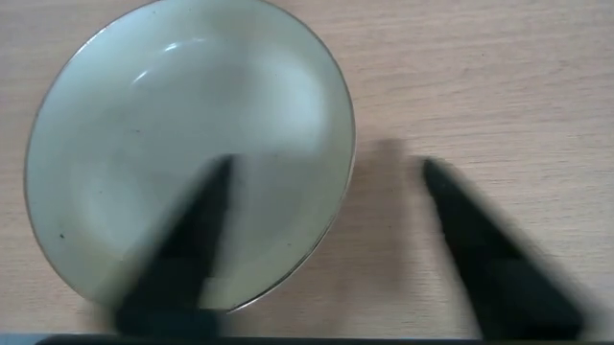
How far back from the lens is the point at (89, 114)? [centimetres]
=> 16.6
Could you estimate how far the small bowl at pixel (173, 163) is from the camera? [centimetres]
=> 16.5
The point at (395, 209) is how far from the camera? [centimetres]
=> 14.9
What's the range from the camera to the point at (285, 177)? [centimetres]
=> 15.7
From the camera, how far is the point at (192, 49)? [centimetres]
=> 16.9
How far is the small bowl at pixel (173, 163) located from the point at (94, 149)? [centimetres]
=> 4.4
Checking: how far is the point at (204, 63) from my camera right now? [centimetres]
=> 16.8
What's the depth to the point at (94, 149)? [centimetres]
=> 16.7
